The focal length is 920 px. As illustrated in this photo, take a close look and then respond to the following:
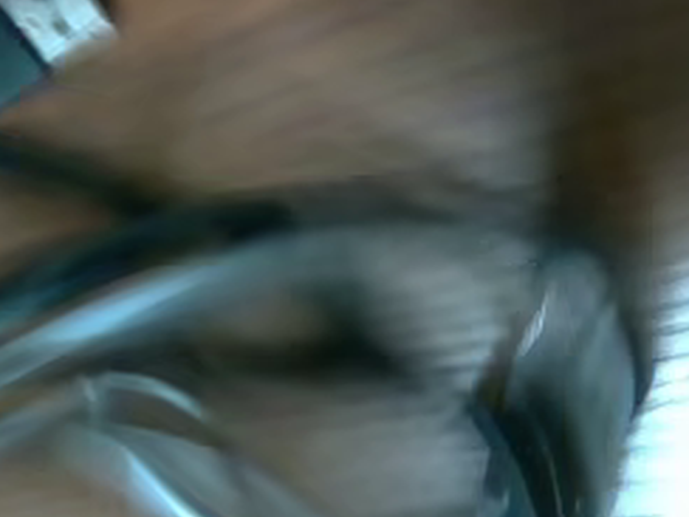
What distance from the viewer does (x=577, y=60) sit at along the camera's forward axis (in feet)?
0.41

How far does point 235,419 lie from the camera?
0.542 ft

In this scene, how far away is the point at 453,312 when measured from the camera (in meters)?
0.14

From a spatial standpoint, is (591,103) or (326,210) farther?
(326,210)

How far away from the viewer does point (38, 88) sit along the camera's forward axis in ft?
0.53

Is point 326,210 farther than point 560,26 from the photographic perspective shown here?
Yes

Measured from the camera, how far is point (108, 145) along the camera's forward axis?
15.9 centimetres

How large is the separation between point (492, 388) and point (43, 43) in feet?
0.30

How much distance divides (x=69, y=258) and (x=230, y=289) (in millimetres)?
32

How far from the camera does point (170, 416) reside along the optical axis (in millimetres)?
171

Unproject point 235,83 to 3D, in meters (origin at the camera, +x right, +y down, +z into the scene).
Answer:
(-0.016, -0.027, 0.146)

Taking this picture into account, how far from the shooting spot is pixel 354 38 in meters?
0.14

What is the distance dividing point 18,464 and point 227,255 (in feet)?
0.24

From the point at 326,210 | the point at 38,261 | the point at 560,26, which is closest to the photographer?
the point at 560,26

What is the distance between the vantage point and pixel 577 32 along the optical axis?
4.82 inches

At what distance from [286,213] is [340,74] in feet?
0.08

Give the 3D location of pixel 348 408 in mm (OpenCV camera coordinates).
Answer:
(1, 25, 155)

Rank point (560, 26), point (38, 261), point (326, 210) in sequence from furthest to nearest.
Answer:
point (38, 261) > point (326, 210) > point (560, 26)

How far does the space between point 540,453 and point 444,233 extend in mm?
38

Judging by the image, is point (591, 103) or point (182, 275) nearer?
point (591, 103)

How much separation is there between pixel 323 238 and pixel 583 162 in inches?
1.69

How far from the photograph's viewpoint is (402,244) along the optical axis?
0.14 meters

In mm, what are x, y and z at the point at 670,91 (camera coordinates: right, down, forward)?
(44, -22, 119)
